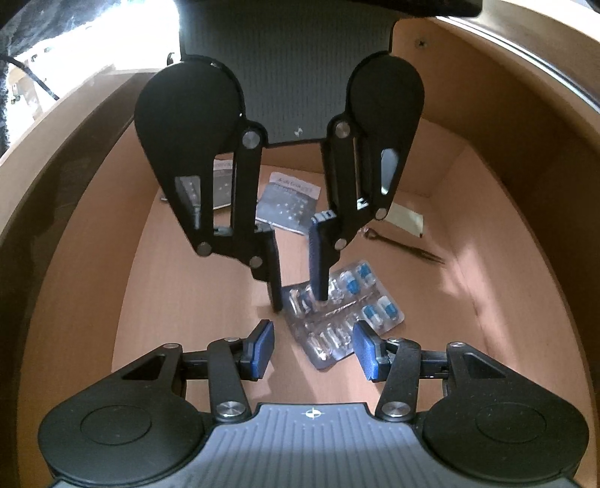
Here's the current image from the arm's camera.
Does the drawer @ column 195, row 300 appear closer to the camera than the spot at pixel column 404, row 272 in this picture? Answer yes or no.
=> Yes
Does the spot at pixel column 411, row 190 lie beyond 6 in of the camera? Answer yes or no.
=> Yes
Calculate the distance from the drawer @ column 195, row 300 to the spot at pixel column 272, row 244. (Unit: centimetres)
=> 9.3 cm
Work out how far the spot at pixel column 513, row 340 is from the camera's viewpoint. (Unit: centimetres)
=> 20.8 cm
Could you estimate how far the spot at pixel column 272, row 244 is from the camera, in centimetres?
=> 15.5 cm
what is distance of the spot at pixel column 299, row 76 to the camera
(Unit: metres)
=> 0.089 m
